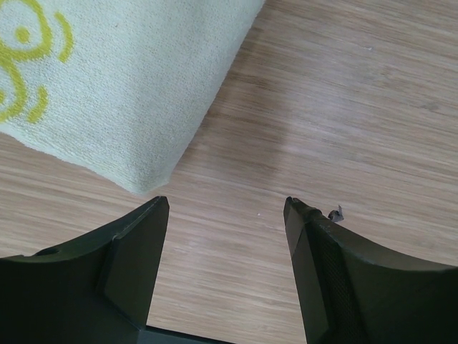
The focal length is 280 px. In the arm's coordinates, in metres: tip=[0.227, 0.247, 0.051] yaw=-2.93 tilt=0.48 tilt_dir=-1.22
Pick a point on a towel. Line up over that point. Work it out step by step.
Towel: pixel (110, 82)
Spot straight below the gripper: (230, 174)
Error right in the picture ≈ -0.060 m
Error up in the picture ≈ 0.061 m
Picture right, in the arm's axes = (cos(yaw), sin(yaw)) = (cos(-2.93), sin(-2.93)) = (-0.978, -0.210)
Picture up, in the arm's axes = (-sin(yaw), cos(yaw)) = (0.210, -0.978)
Move = error right · picture right + error up · picture up = -0.060 · (-0.978, -0.210) + 0.061 · (0.210, -0.978) = (0.071, -0.047) m
New position = tip + move = (0.227, 0.247) + (0.071, -0.047) = (0.298, 0.200) m
Length of the move = √(0.071² + (-0.047)²) = 0.085 m
Lined up before the move (within 0.02 m)? 0.085 ≥ 0.02, so no
